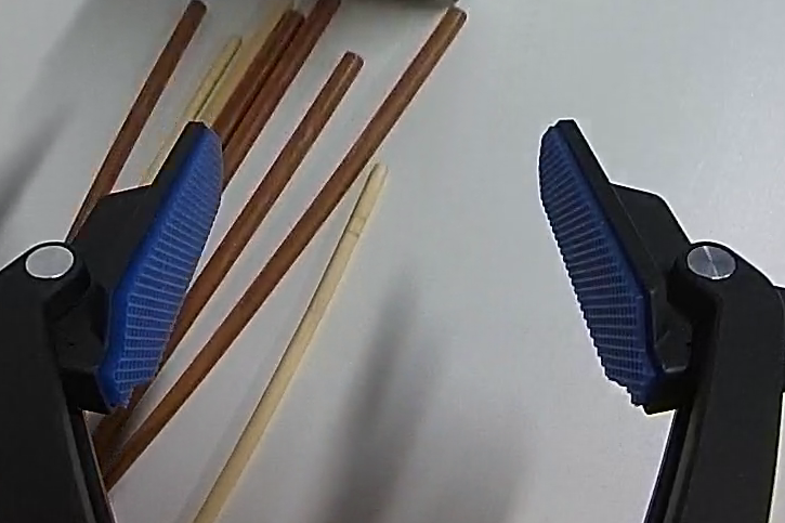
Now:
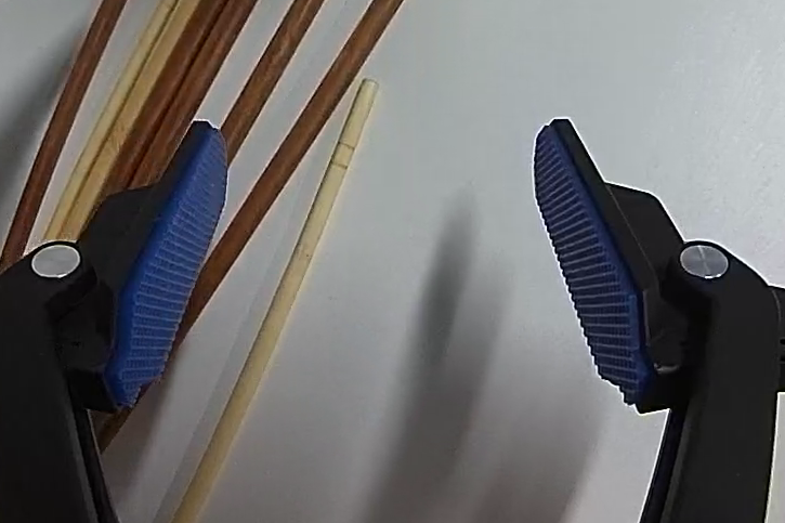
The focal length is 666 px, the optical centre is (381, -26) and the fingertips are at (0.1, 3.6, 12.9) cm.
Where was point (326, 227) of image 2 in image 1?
[338, 286]
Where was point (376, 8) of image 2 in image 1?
[389, 103]
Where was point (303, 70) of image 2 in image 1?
[324, 154]
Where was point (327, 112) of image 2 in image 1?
[343, 190]
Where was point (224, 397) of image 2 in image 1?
[231, 444]
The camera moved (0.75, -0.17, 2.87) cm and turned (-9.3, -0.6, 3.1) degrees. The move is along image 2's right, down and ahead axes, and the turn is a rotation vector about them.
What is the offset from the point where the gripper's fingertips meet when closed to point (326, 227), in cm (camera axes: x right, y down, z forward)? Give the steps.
Match in image 1: (338, 286)
Lens distortion: too large to triangulate
Estimated depth ≈ 16.4 cm
Right of the camera ≈ -1.4 cm
Down from the camera ≈ 6.6 cm
Offset = (right, down, depth) - fingertips = (-1.4, 6.6, 16.4) - (0.1, 3.6, 12.9) = (-1.5, 3.0, 3.5) cm
Between the fingers? no
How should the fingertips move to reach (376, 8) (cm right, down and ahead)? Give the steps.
Match in image 1: (389, 103)
Lens distortion: small
Corrected for the turn = (389, 103) rotated by (9.3, 0.6, -3.1) degrees = (400, -7)
Shift in x = 400 - 376 = 24 px
Pixels from centre = 400 - 381 = 19 px
Depth = (focal length * move right - pixels from centre * move ahead) / shift = (666 * 0.75 - 19 * 2.87) / 24 = (499.5 - 54.53) / 24 = 444.97 / 24 = 18.5 cm
Right of the camera = (x - centre x) * depth / focal length = (376 - 381) * 18.5 / 666 = -0.1 cm
Down from the camera = (y - centre y) * depth / focal length = (8 - (-26)) * 18.5 / 666 = 0.9 cm
Offset = (right, down, depth) - fingertips = (-0.1, 0.9, 18.5) - (0.1, 3.6, 12.9) = (-0.2, -2.7, 5.6) cm
Between the fingers? no
